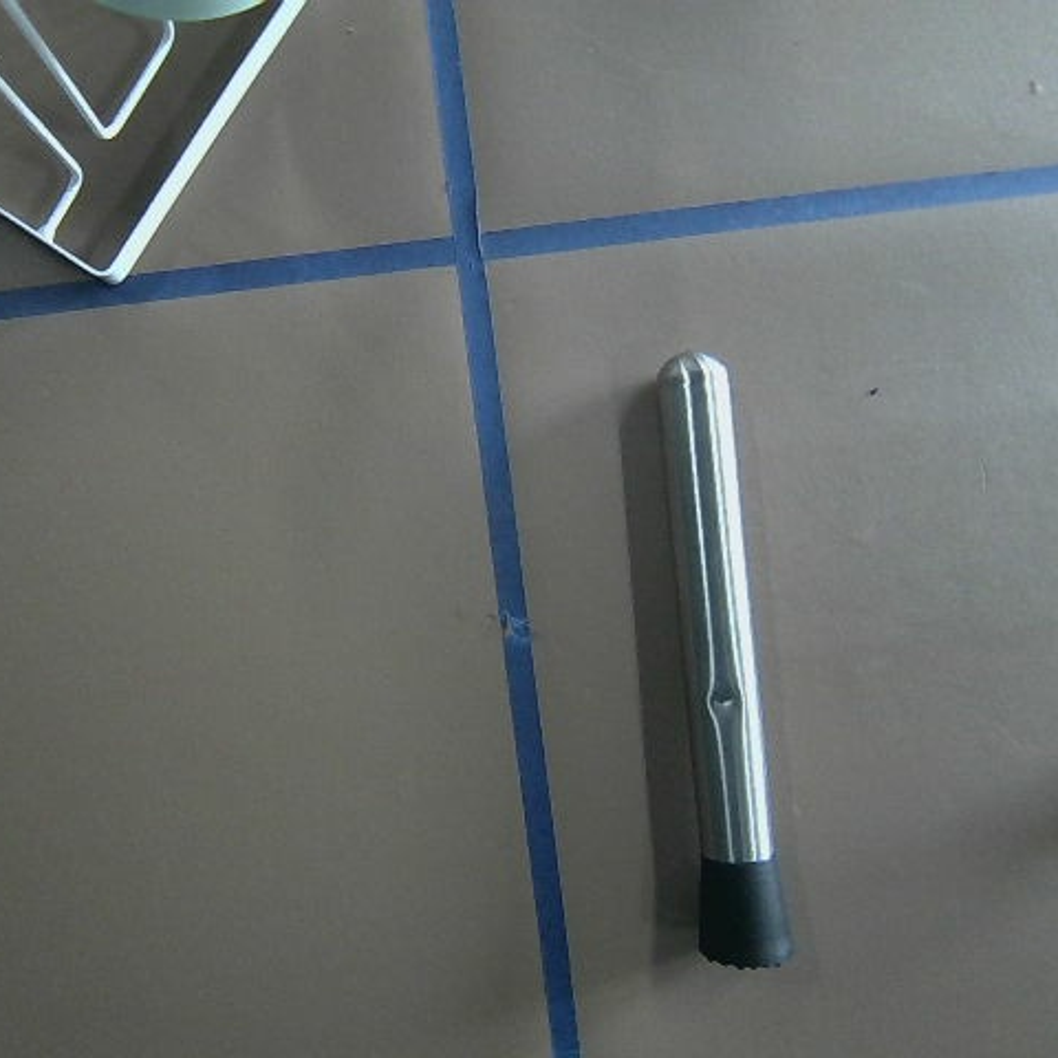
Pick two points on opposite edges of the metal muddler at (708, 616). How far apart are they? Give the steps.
Actual size ≈ 20.8 cm
Endpoints: (679, 357), (748, 966)
Apparent size = √((748 - 679)² + (966 - 357)²) = 613 px
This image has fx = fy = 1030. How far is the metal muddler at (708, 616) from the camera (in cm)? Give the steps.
Depth = focal length × actual size / apparent size = 1030 × 20.8 / 613 = 34.9 cm
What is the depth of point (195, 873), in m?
0.361
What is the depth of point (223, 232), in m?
0.354
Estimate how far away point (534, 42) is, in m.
0.355
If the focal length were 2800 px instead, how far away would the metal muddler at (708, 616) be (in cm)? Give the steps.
Depth = focal length × actual size / apparent size = 2800 × 20.8 / 613 = 95.0 cm
